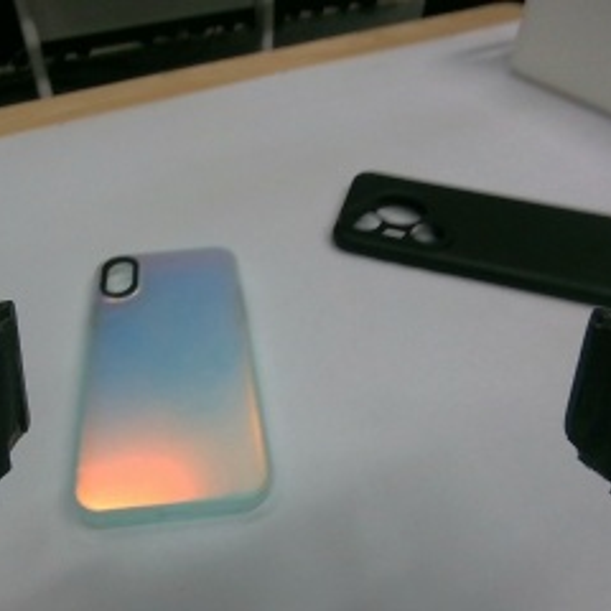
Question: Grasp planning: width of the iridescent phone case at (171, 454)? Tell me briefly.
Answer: Approximately 2.9in.

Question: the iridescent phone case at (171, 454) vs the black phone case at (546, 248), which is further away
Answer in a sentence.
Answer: It's the black phone case.

